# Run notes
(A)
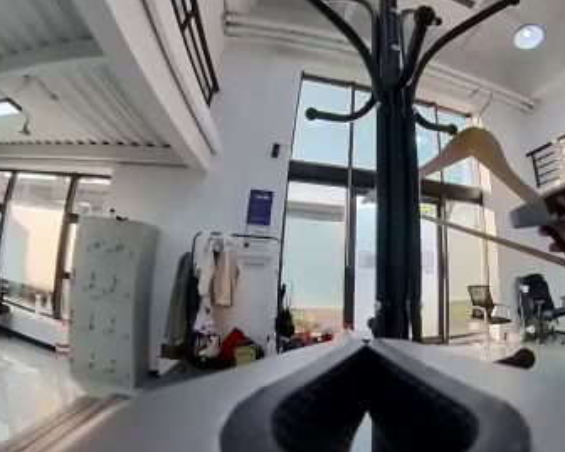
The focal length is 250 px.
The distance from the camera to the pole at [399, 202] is 0.9 feet.
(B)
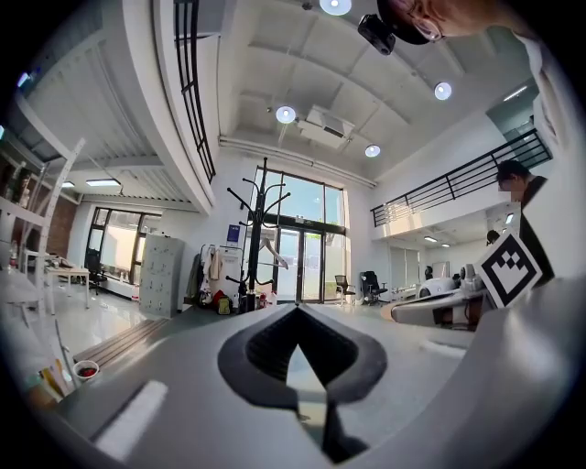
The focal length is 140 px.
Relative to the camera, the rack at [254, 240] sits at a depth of 2.5 feet.
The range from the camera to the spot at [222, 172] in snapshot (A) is 11.3 feet.
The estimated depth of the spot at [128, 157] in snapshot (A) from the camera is 11.2 feet.
